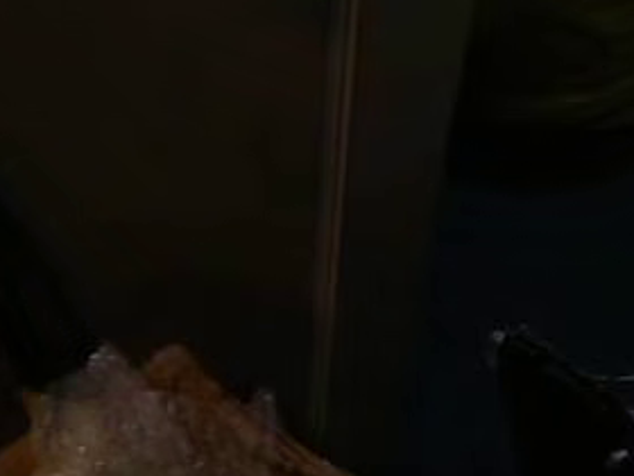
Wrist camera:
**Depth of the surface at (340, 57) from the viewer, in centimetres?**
42 centimetres

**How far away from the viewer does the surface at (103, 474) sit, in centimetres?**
35 centimetres

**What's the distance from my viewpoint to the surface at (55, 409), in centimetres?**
37 centimetres

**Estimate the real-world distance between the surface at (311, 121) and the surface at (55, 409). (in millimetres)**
178 millimetres

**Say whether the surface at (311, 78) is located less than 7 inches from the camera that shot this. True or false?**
False

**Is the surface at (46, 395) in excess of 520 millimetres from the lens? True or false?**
False

